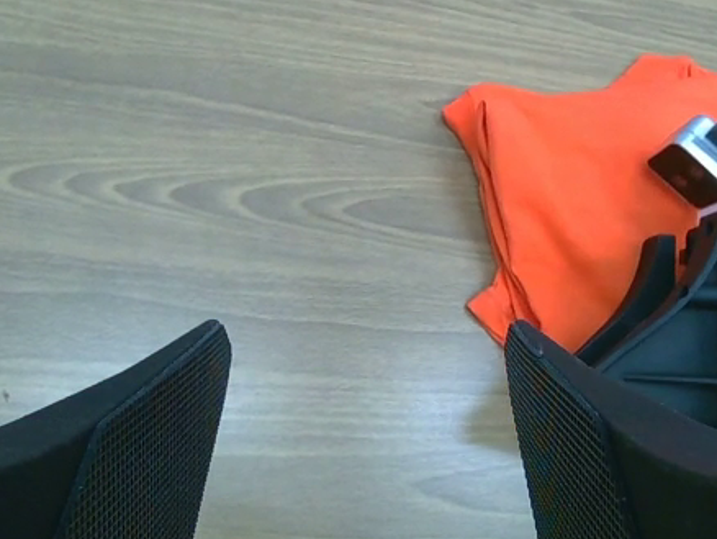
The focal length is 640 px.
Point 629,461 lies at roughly 7.2 centimeters from the camera.
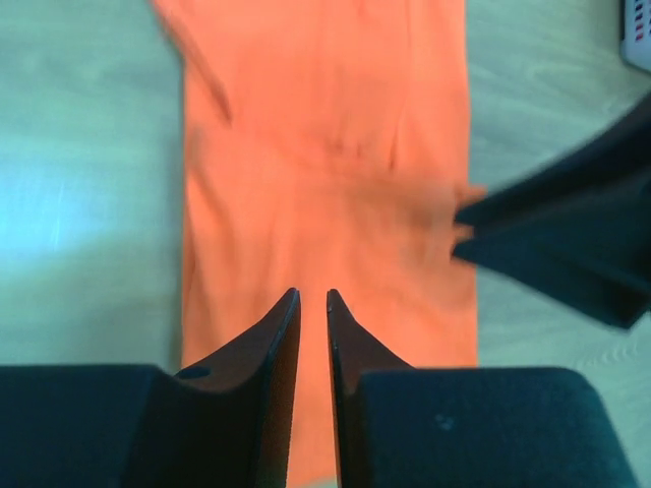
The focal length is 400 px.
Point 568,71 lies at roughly 38.7 centimeters from the camera.
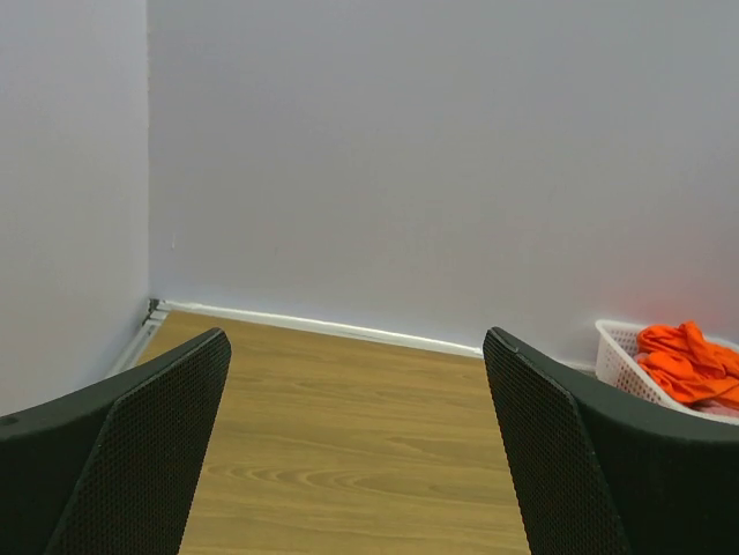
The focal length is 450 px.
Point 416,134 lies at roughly 70.1 centimeters from the camera.
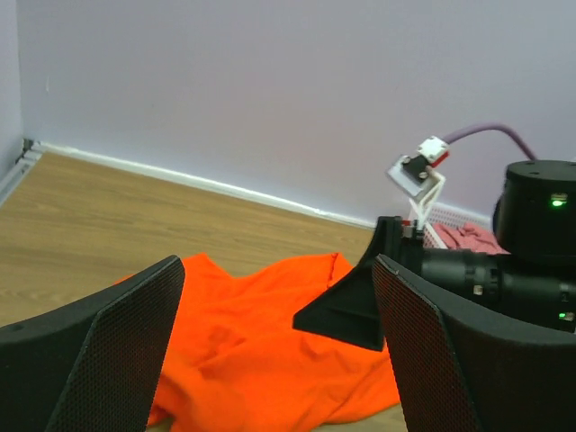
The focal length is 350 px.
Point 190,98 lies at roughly 65.5 centimeters from the camera.
